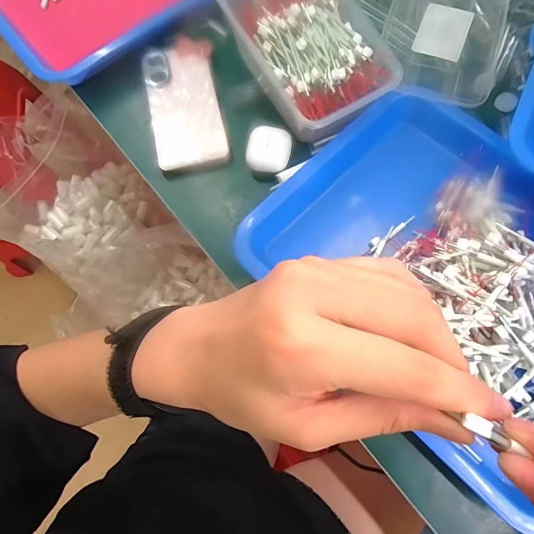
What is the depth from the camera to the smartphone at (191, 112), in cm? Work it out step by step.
Edges: (177, 37), (201, 167)
True size across the view ~ 15.3 cm
Apparent size = sqrt((201 - 177)**2 + (167 - 37)**2) = 132 px
Focal length ~ 350 px
Depth = focal length * true size / apparent size = 350 * 15.3 / 132 = 40.6 cm
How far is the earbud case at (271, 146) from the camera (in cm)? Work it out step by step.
Edges: (267, 125), (267, 173)
True size across the view ~ 5.1 cm
Apparent size = 173 - 125 = 48 px
Depth = focal length * true size / apparent size = 350 * 5.1 / 48 = 37.2 cm
